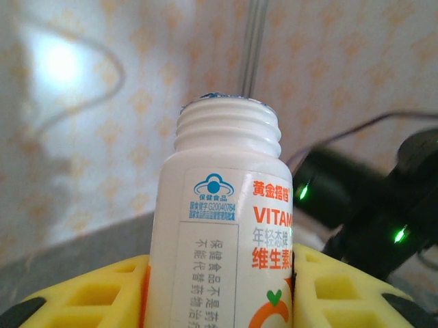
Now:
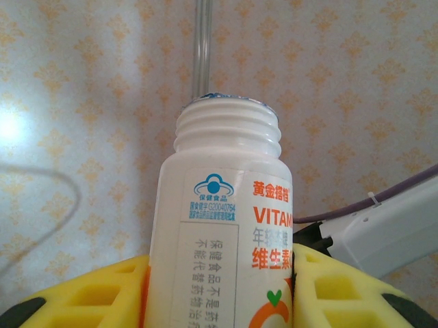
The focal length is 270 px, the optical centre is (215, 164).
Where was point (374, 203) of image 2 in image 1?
moved
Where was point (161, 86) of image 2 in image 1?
[215, 20]
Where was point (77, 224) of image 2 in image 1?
[126, 152]
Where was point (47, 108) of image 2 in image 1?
[103, 32]
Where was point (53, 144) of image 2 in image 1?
[107, 70]
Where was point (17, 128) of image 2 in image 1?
[76, 50]
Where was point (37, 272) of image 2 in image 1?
[91, 190]
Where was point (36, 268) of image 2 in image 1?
[90, 187]
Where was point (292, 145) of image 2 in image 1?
[349, 96]
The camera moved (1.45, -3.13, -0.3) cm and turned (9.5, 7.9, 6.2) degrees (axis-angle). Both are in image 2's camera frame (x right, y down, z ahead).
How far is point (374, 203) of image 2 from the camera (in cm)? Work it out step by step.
In image 1: it moved, so can't triangulate
Estimated depth ≈ 26.0 cm
